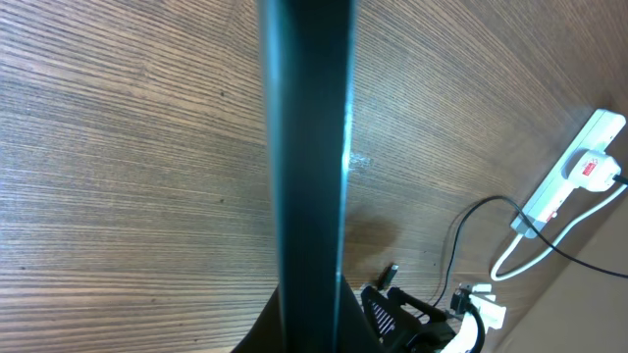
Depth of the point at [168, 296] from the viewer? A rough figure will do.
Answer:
It's 26 cm away.
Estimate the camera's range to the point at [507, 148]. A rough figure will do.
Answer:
The depth is 38 cm.
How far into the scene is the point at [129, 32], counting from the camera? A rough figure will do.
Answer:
Looks like 16 cm.
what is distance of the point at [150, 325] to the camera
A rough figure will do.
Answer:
About 26 cm from the camera.
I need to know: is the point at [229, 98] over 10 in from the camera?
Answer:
No
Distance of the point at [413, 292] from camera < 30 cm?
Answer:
No
